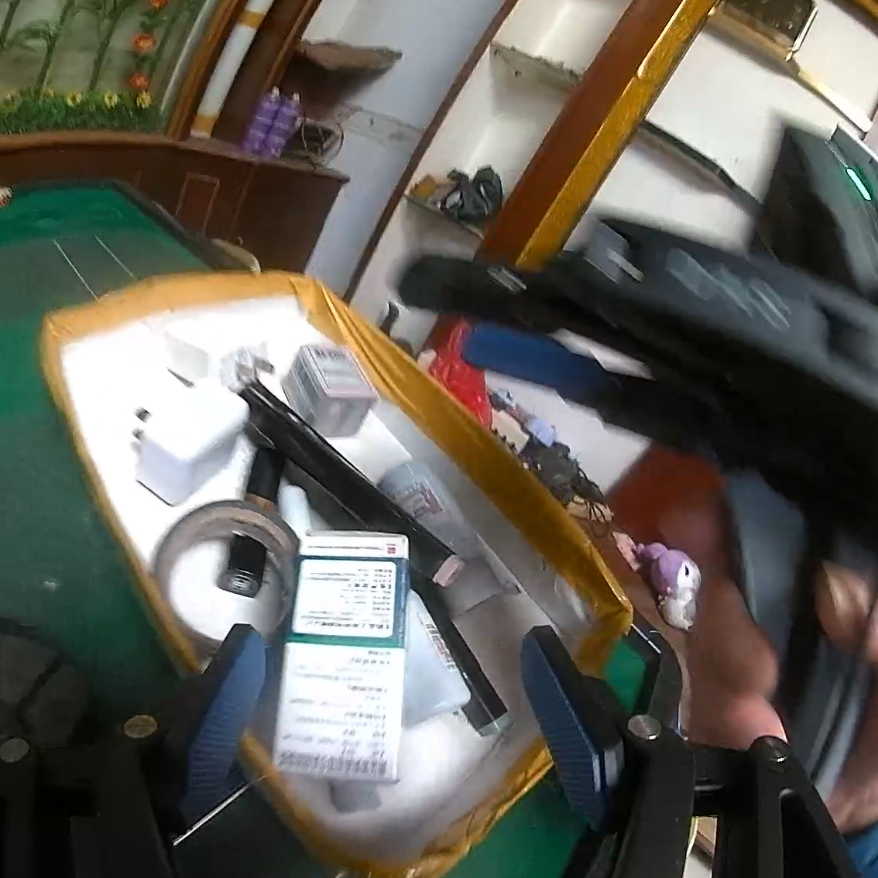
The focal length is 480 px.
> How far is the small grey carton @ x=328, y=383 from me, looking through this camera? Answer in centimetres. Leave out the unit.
22.3
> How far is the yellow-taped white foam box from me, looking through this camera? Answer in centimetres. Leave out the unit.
23.9
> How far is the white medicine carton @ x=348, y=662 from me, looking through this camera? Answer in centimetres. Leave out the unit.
11.7
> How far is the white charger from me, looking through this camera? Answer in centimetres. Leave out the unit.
15.6
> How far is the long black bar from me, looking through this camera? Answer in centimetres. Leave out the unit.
18.3
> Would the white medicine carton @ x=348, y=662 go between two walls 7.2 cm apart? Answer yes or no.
yes
